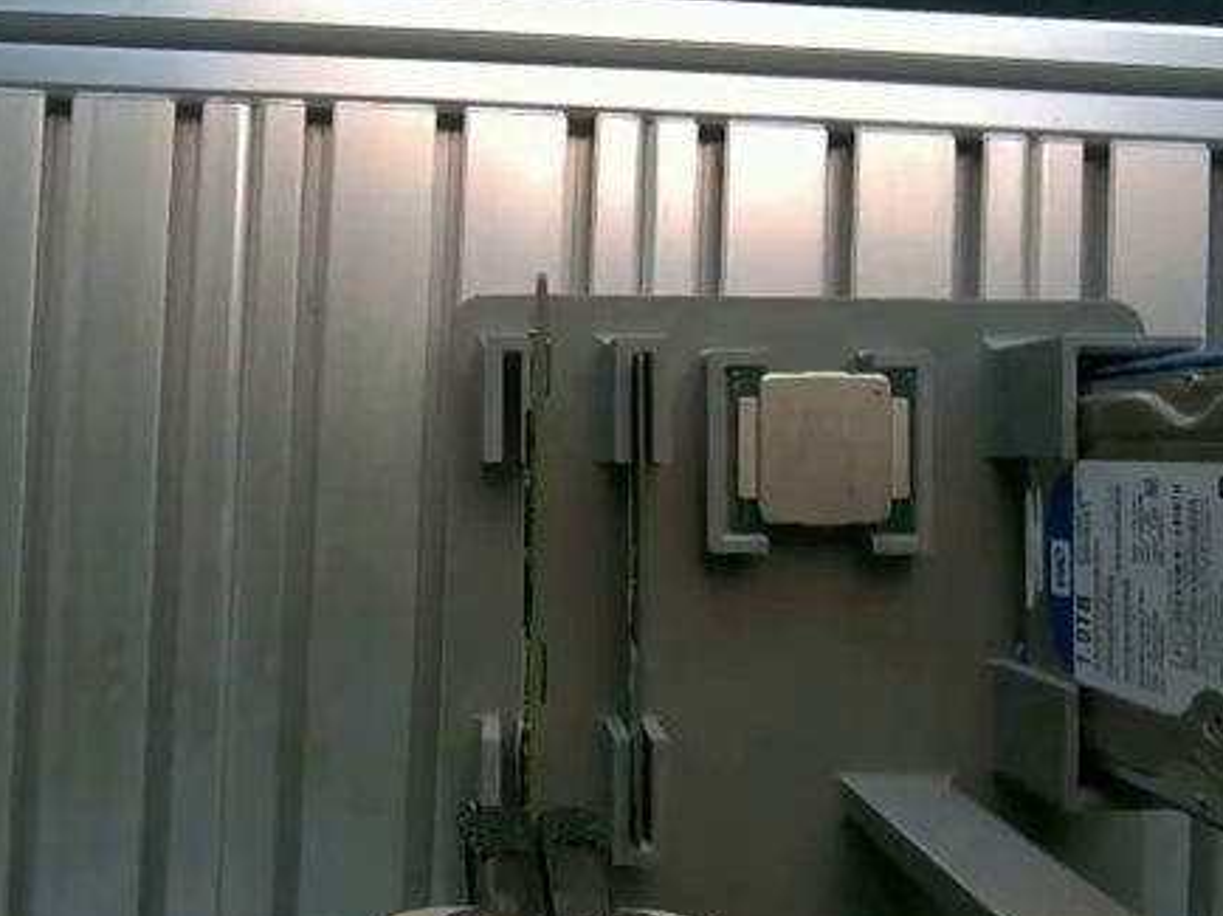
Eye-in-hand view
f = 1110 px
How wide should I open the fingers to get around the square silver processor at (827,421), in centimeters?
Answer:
3.8
